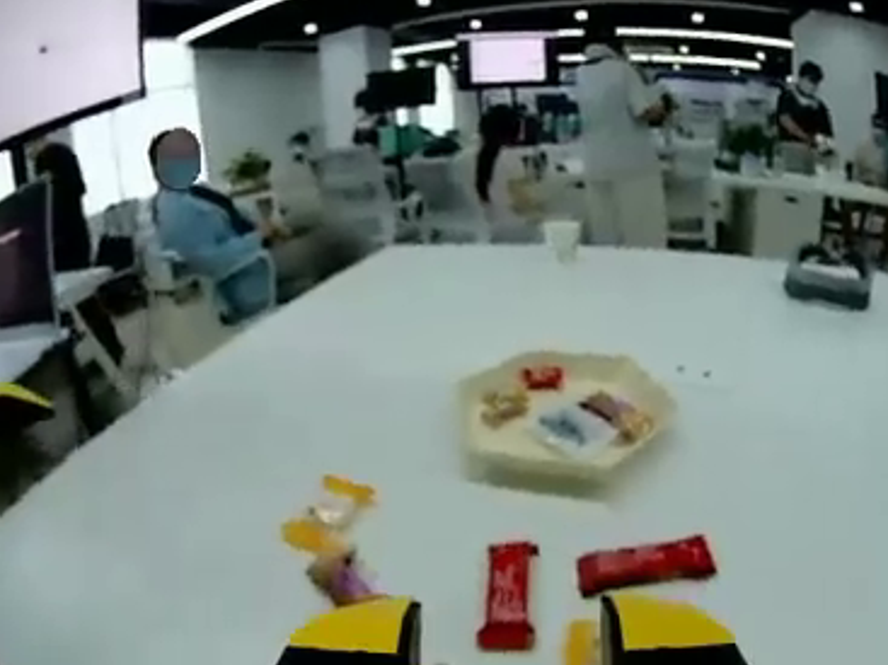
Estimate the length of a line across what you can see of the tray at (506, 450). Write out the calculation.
True size ≈ 19.7 cm
Opposite edges: (463, 418), (671, 418)
Size in pixels = 671 - 463 = 208 px
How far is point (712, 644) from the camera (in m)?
0.080
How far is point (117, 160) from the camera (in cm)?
345.9
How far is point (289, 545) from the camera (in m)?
0.361
